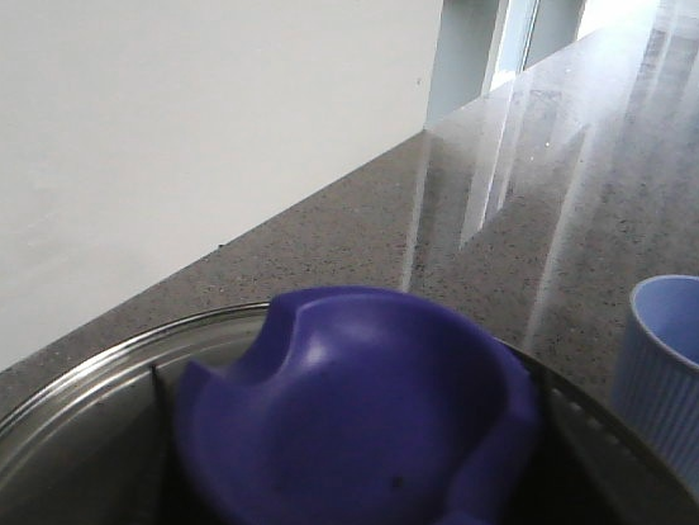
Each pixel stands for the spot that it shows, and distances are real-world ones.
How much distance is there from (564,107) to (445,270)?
0.466 meters

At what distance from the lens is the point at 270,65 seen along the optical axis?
448 mm

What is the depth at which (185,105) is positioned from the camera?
1.294ft

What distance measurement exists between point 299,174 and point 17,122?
259 millimetres

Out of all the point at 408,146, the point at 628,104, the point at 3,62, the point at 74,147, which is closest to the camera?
the point at 3,62

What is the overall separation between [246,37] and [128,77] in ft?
0.321

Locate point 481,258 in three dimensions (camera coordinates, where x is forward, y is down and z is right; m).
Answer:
(0.507, -0.004, 0.108)

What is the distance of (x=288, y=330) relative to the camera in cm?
11.5

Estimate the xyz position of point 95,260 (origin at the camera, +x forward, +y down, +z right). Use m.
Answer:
(0.385, -0.001, -0.154)

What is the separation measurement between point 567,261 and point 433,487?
446mm

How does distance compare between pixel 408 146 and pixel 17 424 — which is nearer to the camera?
pixel 17 424

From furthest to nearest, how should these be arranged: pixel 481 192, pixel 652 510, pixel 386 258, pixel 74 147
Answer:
pixel 481 192, pixel 386 258, pixel 74 147, pixel 652 510

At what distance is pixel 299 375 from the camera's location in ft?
0.368

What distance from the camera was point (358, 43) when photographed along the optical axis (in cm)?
53.5

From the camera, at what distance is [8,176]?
0.316 m

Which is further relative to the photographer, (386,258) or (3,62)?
(386,258)

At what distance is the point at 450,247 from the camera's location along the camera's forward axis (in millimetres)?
516

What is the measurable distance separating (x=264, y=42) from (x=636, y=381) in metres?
0.317

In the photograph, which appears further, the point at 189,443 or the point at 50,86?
the point at 50,86

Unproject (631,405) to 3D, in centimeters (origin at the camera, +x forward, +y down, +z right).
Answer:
(29.9, 6.8, 13.4)

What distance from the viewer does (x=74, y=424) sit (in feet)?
0.556

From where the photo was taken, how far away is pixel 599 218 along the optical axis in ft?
1.904

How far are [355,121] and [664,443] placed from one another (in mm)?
389
